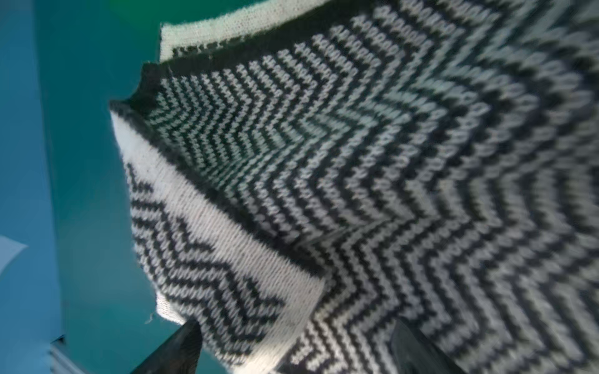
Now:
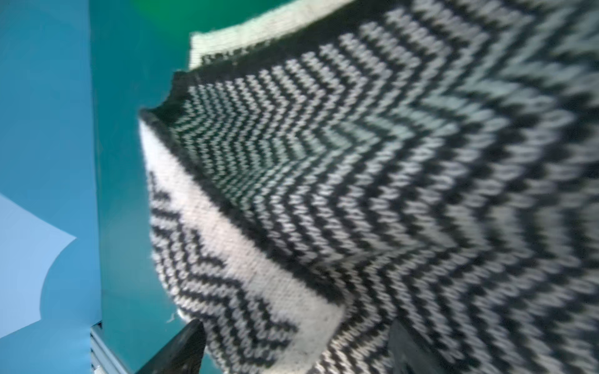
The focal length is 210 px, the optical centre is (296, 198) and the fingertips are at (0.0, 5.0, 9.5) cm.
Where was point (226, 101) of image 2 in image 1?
[202, 94]
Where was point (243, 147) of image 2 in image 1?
[221, 139]
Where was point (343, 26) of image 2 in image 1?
[314, 27]
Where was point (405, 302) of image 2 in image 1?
[376, 271]
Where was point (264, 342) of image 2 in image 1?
[253, 319]
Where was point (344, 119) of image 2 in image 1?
[319, 112]
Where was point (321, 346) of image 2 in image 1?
[306, 317]
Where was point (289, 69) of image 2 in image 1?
[265, 65]
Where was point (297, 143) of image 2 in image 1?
[276, 134]
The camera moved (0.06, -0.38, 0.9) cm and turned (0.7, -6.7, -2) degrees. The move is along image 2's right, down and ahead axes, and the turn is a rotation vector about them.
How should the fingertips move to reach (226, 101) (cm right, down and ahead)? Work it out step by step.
Match in image 1: (202, 94)
Lens distortion: small
With the camera's turn undone = (202, 94) rotated by (-0.7, 6.7, 2) degrees = (234, 99)
Shift in x = 234 - 226 = 8 px, too small to triangulate
Depth by eye ≈ 14.8 cm
Right of the camera ≈ -4.9 cm
Down from the camera ≈ -6.5 cm
From the fingertips = (right, down, depth) - fingertips = (-4.9, -6.5, 14.8) - (0.0, 5.0, 9.5) = (-4.9, -11.5, 5.3) cm
Between the fingers? no
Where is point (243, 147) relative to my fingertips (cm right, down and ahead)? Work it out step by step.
Match in image 1: (221, 139)
Lens distortion: small
With the camera's turn undone = (221, 139) rotated by (-0.7, 6.7, 2) degrees = (250, 142)
Shift in x = 250 - 243 = 7 px, too small to triangulate
Depth by eye ≈ 13.0 cm
Right of the camera ≈ -3.3 cm
Down from the camera ≈ -3.0 cm
From the fingertips = (right, down, depth) - fingertips = (-3.3, -3.0, 13.0) - (0.0, 5.0, 9.5) = (-3.3, -8.0, 3.5) cm
Between the fingers? no
